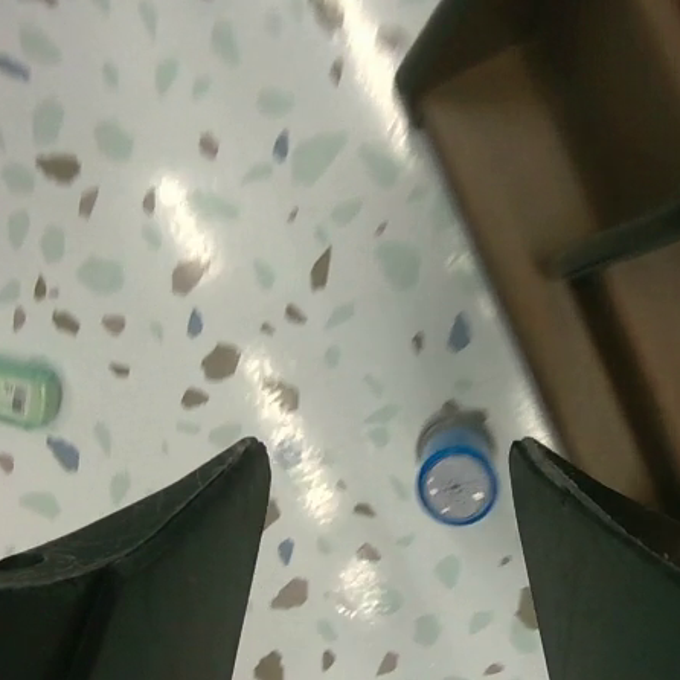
- gripper lateral delta to the green marker located at x=0, y=388: 172 mm to the left
- remaining stroke from the fingertips to the green marker located at x=0, y=388: 81 mm
